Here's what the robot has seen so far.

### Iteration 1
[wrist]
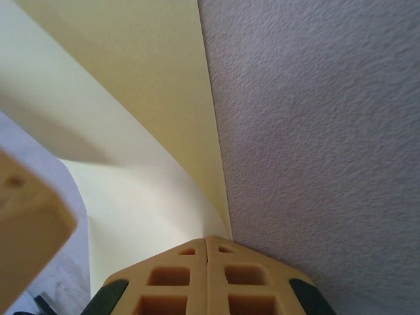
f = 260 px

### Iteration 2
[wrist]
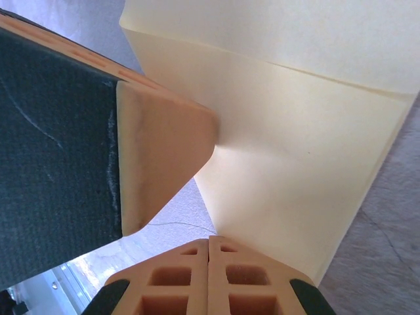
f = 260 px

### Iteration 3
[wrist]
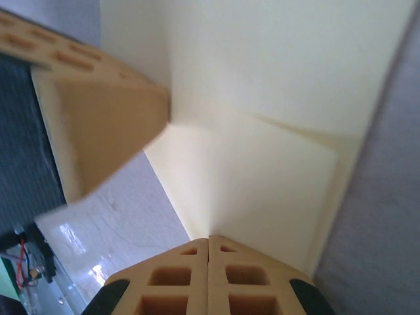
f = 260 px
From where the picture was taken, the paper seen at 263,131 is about 6.6 cm away.
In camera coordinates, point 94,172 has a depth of 6.8 cm.
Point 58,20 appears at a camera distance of 12.4 cm.
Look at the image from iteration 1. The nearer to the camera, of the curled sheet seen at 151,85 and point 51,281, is the curled sheet seen at 151,85.
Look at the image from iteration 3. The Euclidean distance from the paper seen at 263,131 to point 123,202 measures 9.5 cm.
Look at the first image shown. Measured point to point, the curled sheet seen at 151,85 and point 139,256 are 9.0 cm apart.
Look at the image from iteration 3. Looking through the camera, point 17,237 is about 35.0 cm away.
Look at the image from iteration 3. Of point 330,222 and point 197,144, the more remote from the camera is point 197,144.
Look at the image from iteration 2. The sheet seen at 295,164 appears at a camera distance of 7.2 cm.
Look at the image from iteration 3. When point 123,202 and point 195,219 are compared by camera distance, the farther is point 123,202.
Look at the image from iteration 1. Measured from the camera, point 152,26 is 6.4 cm away.
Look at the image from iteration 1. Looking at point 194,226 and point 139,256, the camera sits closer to point 194,226.
